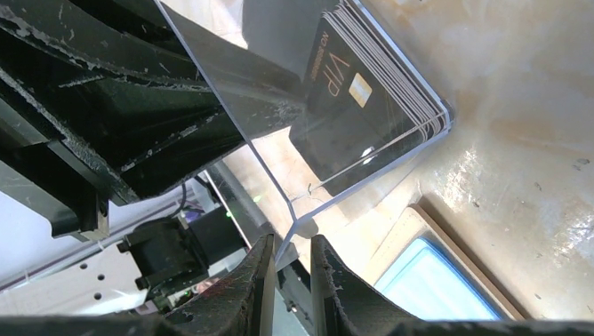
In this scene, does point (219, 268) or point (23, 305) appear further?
point (219, 268)

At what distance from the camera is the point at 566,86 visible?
88mm

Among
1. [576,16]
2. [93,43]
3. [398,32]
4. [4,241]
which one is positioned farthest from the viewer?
[4,241]

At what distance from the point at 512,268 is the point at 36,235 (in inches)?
32.03

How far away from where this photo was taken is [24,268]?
0.74m

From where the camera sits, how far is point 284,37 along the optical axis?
171 millimetres

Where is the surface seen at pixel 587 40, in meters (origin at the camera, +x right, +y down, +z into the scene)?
(0.062, -0.027, 0.081)

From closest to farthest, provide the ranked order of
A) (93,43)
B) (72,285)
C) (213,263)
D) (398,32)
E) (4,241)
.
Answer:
(93,43), (398,32), (72,285), (213,263), (4,241)

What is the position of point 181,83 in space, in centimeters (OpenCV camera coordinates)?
(-3.6, -2.7, 12.4)

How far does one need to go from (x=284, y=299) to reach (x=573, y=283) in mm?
412

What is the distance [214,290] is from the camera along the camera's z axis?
90 millimetres

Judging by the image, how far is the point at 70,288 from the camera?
1.241 feet

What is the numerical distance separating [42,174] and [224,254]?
1.235 feet

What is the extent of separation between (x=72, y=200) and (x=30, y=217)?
27.14 inches

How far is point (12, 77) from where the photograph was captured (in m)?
0.10

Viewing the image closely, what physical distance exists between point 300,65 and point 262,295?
99mm

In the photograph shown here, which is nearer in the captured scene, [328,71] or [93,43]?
[93,43]

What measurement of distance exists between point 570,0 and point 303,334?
493mm

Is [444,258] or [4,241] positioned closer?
[444,258]

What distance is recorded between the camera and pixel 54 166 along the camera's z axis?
0.13m

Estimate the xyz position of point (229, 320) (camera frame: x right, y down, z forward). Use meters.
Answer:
(-0.012, 0.028, 0.068)

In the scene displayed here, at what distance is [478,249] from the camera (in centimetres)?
13.9

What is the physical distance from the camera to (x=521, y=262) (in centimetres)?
12.4
